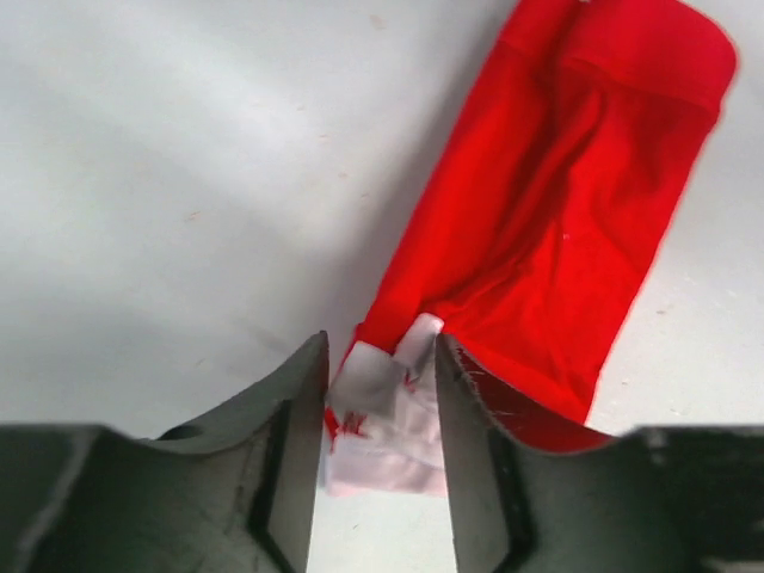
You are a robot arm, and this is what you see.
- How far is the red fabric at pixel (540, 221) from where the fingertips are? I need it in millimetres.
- 70 mm
